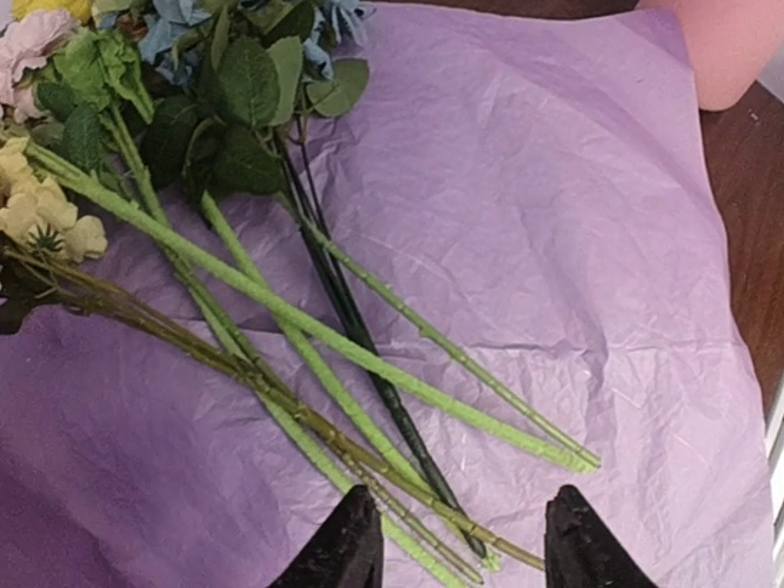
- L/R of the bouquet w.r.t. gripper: left
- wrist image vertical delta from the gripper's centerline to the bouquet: 9.8 cm up
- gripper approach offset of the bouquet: 17.9 cm
